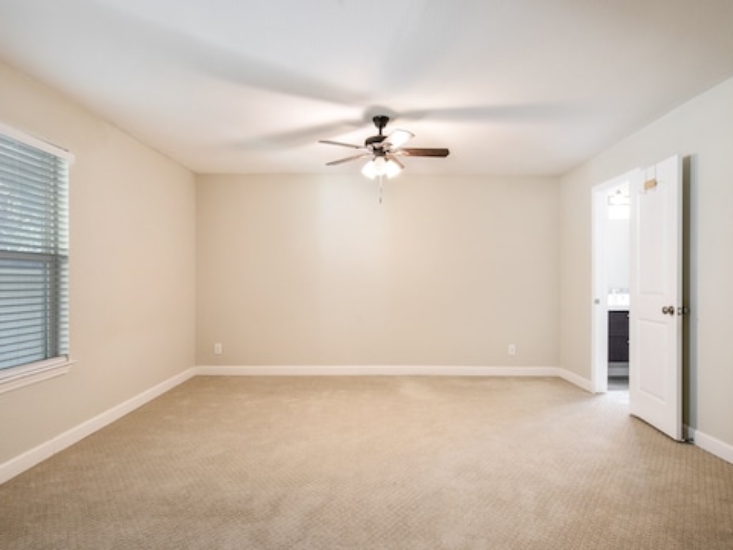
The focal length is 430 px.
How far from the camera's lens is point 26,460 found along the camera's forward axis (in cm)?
268

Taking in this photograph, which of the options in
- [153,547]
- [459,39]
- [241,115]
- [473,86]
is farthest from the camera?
[241,115]

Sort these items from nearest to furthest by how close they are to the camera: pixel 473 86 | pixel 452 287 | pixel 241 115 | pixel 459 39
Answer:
pixel 459 39, pixel 473 86, pixel 241 115, pixel 452 287

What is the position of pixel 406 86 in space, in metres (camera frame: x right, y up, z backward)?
(0.26, 1.22, -2.77)

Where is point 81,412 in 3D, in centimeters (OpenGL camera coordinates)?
(-212, -103, -322)

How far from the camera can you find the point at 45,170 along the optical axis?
287 cm

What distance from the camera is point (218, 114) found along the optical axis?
10.8 ft

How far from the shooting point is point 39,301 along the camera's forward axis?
9.35ft

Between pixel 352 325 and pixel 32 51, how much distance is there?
380 centimetres

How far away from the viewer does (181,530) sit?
202 centimetres

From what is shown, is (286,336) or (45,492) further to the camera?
(286,336)

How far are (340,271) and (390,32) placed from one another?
131 inches

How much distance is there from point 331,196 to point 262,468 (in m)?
3.34

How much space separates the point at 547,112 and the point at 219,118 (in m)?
2.52

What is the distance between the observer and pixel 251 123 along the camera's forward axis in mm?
3467

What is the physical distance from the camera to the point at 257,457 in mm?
2854

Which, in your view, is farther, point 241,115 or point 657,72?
point 241,115

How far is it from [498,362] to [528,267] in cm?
122

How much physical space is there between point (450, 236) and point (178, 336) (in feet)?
11.1

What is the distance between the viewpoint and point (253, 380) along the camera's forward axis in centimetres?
498

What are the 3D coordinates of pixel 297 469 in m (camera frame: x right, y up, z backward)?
(-0.43, -1.21, -2.66)

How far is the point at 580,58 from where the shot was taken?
2398 mm
